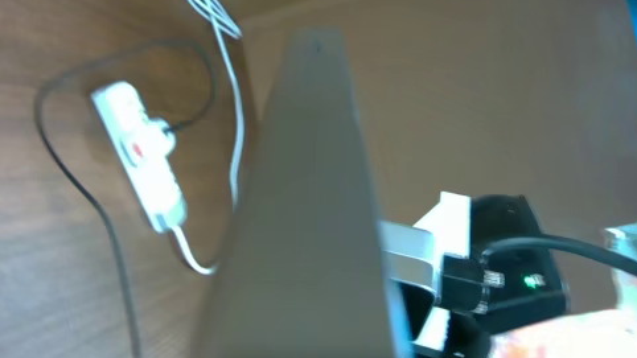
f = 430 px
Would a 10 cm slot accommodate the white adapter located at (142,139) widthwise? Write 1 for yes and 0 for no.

1

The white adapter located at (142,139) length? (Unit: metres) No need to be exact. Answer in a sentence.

A ruler laid along the white adapter located at (142,139) would read about 0.21 m.

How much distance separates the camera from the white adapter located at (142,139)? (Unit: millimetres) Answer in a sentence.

Seen from the camera, the white adapter located at (142,139) lies at a depth of 529 mm.

